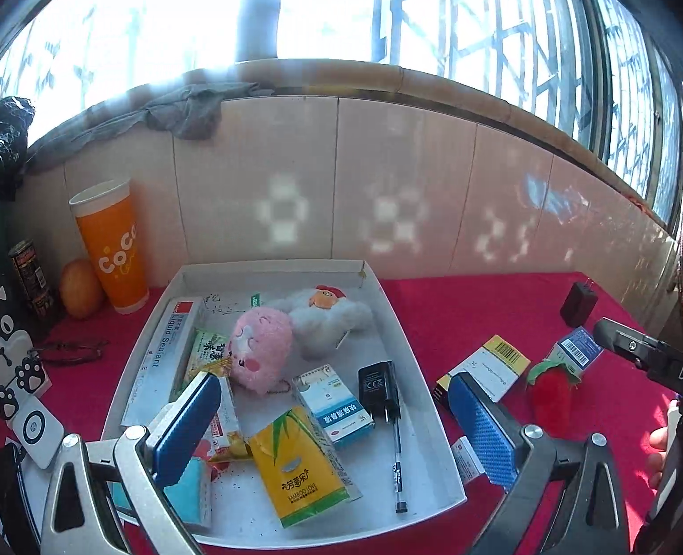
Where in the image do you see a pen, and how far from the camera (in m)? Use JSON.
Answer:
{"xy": [398, 459], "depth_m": 0.172}

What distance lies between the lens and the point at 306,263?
13.99 inches

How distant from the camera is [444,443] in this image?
0.155 meters

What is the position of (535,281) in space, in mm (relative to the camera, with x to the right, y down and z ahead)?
(383, 1, 440)

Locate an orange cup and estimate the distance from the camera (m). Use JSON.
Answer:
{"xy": [112, 246], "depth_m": 0.232}

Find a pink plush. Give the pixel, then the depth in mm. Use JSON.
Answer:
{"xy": [260, 344], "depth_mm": 203}

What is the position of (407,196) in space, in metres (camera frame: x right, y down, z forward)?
(0.090, -0.110, 0.352)

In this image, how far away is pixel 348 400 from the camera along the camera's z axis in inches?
7.74

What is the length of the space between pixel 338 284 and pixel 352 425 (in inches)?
8.37

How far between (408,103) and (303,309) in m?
0.308

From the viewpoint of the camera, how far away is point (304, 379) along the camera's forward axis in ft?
0.692

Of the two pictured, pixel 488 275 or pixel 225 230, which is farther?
pixel 488 275

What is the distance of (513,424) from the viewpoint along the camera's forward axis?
2.59 inches

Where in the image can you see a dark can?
(30, 273)

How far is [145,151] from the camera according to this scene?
0.245m

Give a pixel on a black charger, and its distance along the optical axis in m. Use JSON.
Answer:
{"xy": [378, 388], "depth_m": 0.209}

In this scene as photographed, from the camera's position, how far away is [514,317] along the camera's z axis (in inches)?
13.48

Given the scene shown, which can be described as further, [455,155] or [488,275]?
[488,275]

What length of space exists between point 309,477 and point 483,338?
26.9cm

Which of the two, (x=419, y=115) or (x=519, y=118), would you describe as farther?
(x=519, y=118)

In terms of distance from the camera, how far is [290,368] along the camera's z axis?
24.9 cm

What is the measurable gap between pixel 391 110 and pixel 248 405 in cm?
35.7

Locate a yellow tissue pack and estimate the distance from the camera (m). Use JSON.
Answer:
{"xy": [300, 468], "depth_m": 0.134}
